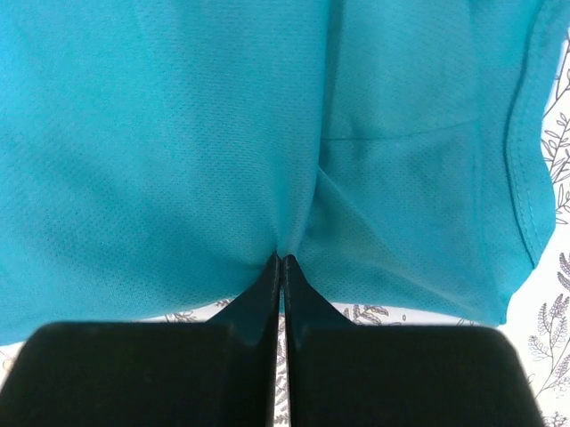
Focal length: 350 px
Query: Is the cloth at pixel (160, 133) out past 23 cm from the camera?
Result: no
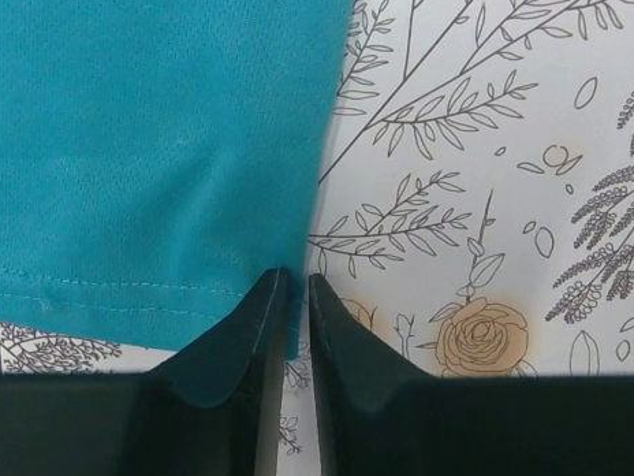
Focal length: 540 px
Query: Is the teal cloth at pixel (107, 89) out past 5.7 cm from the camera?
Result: yes
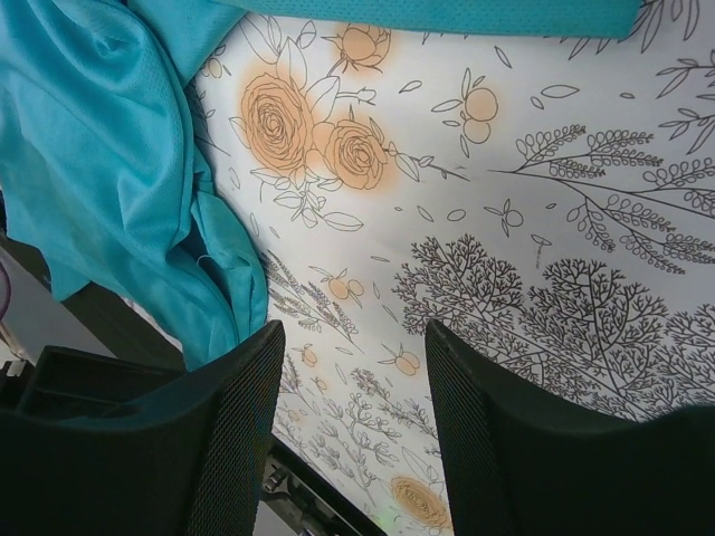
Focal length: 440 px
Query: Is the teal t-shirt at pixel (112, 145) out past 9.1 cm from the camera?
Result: yes
